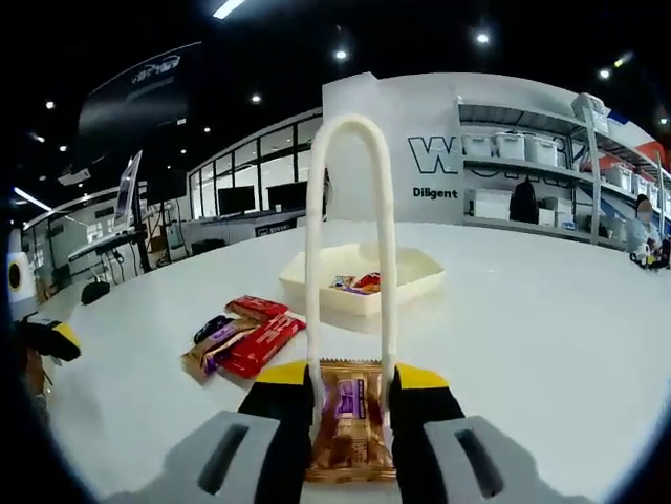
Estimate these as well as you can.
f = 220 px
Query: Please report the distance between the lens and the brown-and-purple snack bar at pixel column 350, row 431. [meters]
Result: About 0.082m.
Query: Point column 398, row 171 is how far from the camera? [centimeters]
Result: About 237.5cm.
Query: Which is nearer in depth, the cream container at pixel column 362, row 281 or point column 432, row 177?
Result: The cream container at pixel column 362, row 281.
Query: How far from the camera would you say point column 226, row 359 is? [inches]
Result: About 5.5in.
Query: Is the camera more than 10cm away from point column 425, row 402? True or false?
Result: False.
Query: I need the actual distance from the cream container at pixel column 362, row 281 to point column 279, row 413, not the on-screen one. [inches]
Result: About 8.4in.
